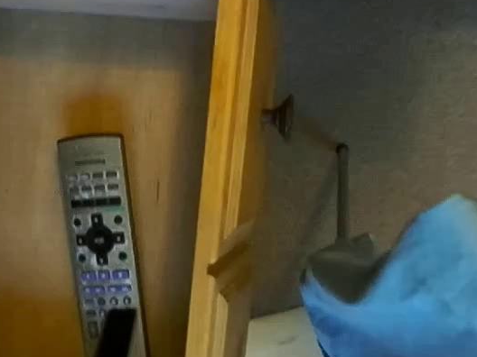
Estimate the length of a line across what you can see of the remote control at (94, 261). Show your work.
True span: about 5.1 cm
Edge pixels: (72, 264), (136, 256)
Span in pixels = sqrt((136 - 72)^2 + (264 - 256)^2) = 64 px
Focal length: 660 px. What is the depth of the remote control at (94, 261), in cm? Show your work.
Distance from the camera = focal length * true span / span in pixels = 660 * 5.1 / 64 = 52.6 cm
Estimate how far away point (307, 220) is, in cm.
105.4
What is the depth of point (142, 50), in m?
0.500
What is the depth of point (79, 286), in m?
0.525
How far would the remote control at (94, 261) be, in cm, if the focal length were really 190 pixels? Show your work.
Distance from the camera = focal length * true span / span in pixels = 190 * 5.1 / 64 = 15.1 cm
